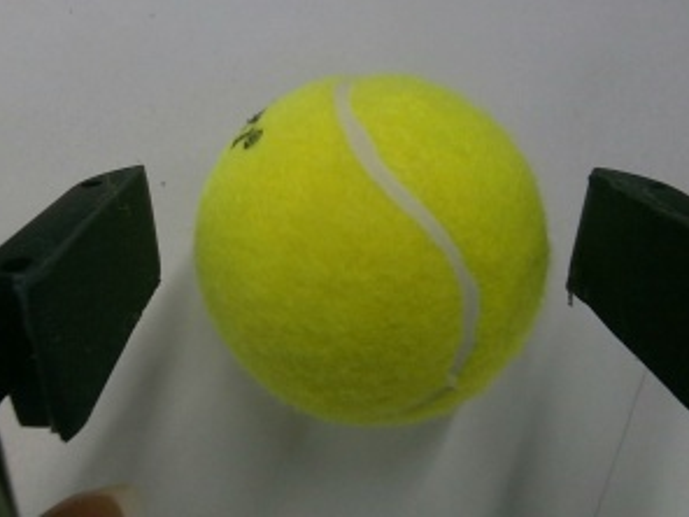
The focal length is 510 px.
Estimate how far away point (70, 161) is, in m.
0.130
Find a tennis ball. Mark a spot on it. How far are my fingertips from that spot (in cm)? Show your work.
Where the fingertips would meet: pixel (355, 215), depth ≈ 10.8 cm
Tennis ball: pixel (371, 243), depth ≈ 6.8 cm
Forward = object depth - fingertip depth = 6.8 - 10.8 = -4.0 cm
Right of the fingertips ≈ 0.0 cm
Down from the fingertips ≈ 0.5 cm
Straight-line distance = √(forward² + right² + down²) = √((-4.0)² + 0.0² + 0.5²) = 4.0 cm
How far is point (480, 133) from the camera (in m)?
0.079
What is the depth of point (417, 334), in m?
0.071
